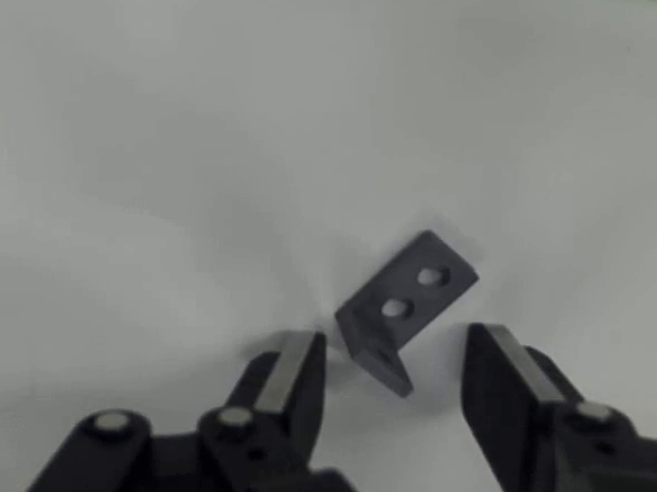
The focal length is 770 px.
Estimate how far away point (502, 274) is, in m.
0.16
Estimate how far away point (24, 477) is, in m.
0.17
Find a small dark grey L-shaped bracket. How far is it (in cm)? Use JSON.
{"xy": [418, 294], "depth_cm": 15.7}
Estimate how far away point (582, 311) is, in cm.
16.7
